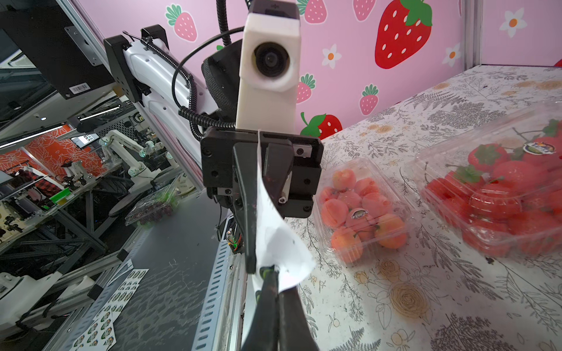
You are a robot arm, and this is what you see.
- In which direction and by how much should the end effector translate sideways to align with the large peach-pink box at pixel x=361, y=209, in millimeters? No need to be exact. Write numbers in words.
- right one hundred twenty-nine millimetres
- How far must the jaws travel forward to reach the level of the large peach-pink box at pixel x=361, y=209, in millimeters? No need to be exact. Write numbers in words.
- one hundred eighty-nine millimetres
